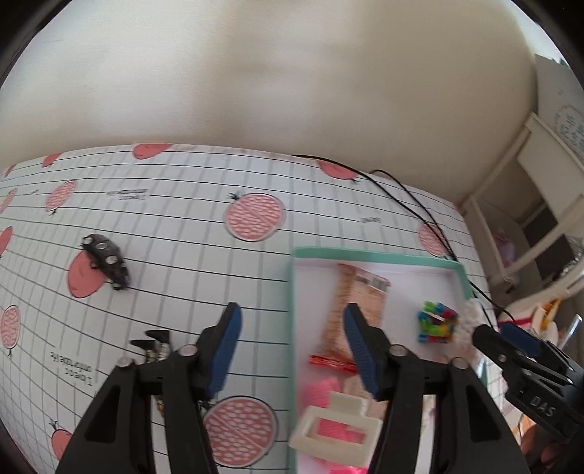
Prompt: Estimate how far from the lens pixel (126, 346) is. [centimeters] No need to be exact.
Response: ~14 centimeters

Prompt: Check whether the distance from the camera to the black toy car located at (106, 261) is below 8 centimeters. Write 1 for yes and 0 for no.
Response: 0

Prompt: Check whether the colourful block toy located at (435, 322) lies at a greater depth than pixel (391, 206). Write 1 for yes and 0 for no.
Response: 0

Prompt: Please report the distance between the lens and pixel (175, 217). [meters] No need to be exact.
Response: ~0.22 meters

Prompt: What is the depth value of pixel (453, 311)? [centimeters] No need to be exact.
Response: ~18 centimeters

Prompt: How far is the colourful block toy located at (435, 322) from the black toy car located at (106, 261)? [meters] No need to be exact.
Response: ~0.31 meters

